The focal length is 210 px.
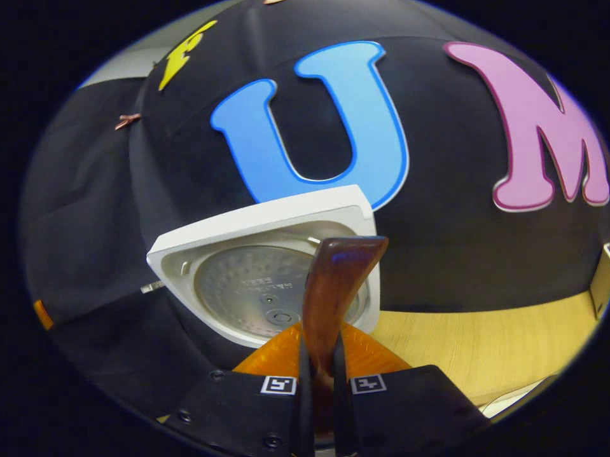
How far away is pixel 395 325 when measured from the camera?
16.65 inches

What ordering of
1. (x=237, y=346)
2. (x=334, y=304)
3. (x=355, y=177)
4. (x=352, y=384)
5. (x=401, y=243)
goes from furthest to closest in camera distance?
(x=237, y=346)
(x=401, y=243)
(x=355, y=177)
(x=334, y=304)
(x=352, y=384)

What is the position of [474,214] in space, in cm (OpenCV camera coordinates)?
(23.5, -2.4, 21.1)

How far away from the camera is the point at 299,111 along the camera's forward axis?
0.255 m

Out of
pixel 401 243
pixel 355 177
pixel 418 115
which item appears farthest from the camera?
pixel 401 243

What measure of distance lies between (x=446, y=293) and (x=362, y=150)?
353 millimetres

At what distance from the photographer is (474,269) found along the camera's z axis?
0.853 feet

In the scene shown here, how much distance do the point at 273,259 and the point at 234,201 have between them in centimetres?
20.9

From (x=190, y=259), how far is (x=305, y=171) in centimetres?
21.0

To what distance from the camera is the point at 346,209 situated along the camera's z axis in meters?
0.122

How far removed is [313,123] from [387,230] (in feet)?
0.693

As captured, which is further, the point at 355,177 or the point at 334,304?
the point at 355,177

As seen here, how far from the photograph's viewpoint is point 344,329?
11.7 cm

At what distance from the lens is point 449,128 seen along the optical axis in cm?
17.0

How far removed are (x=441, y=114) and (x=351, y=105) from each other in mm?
114

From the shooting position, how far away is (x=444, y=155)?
0.193 metres

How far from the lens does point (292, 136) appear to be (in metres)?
0.274

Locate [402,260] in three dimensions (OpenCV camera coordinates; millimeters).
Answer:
(169, 62, 321)

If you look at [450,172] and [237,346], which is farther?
[237,346]

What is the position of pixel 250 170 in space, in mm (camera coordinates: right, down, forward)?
(-86, -104, 303)

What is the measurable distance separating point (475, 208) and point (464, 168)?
6.8 cm

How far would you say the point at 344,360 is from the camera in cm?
8.0

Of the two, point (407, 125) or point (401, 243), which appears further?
point (401, 243)
